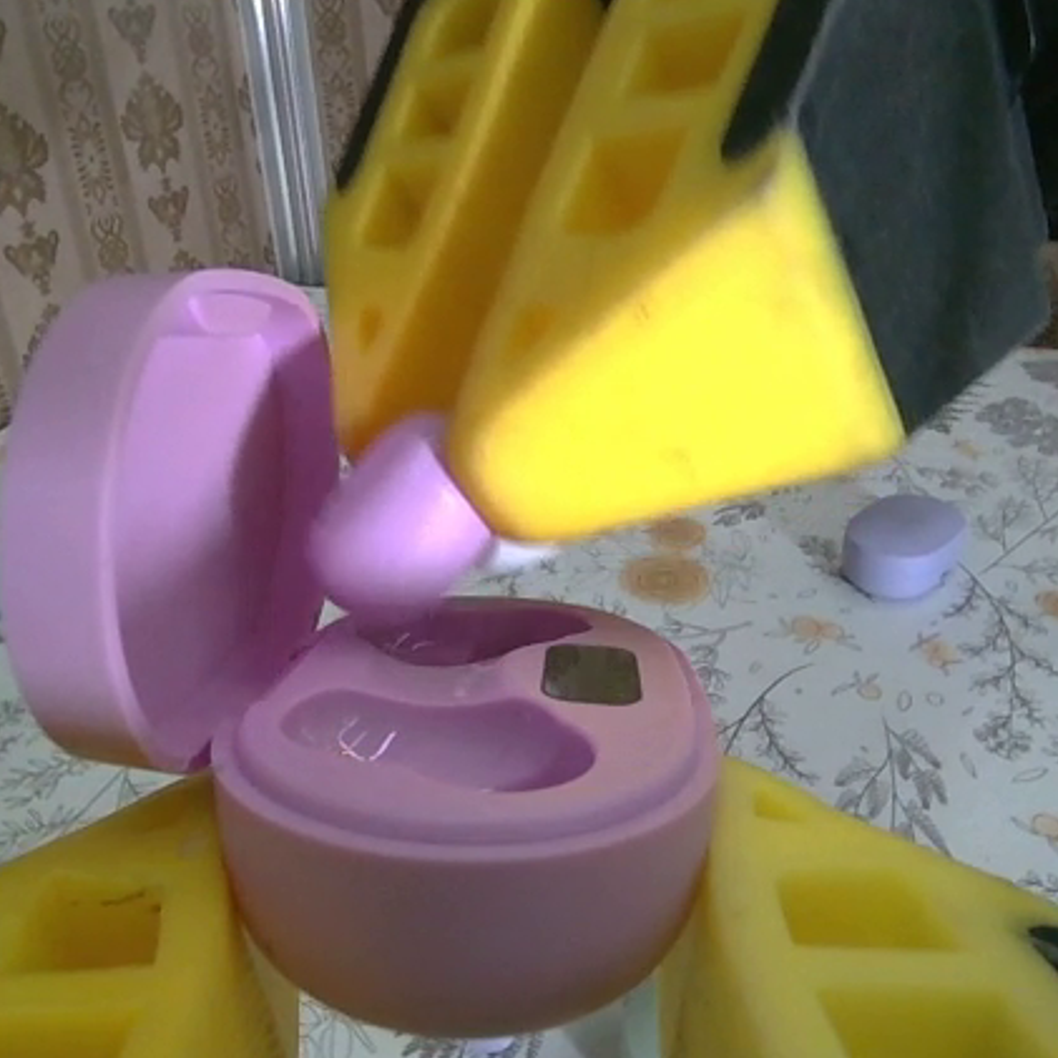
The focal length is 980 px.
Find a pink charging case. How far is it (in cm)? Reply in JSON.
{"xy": [476, 830], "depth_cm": 6.7}
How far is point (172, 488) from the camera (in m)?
0.082
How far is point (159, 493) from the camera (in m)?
0.080
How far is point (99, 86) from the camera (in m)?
0.698
